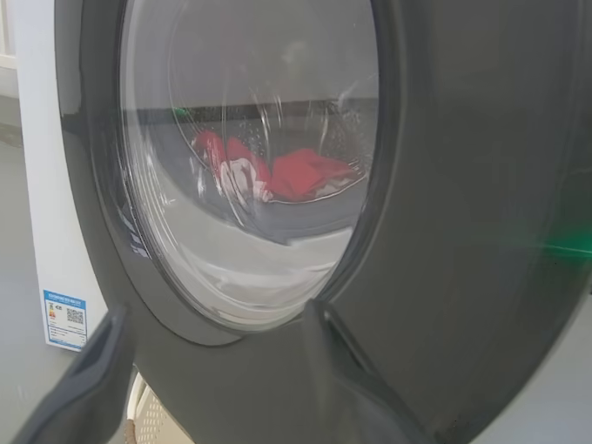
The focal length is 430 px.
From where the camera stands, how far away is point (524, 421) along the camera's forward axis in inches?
32.11

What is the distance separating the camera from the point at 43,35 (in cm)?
41.2

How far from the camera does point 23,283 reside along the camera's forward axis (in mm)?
775

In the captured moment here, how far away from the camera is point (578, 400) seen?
2.985 ft

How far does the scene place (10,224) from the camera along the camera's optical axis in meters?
0.938

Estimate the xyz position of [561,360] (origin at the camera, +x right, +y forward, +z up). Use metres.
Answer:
(0.593, 1.015, -0.316)

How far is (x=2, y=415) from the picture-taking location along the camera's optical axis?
1.728 feet

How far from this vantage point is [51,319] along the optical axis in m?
0.603

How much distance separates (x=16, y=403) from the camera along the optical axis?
1.806 ft

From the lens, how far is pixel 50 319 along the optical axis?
0.603 meters
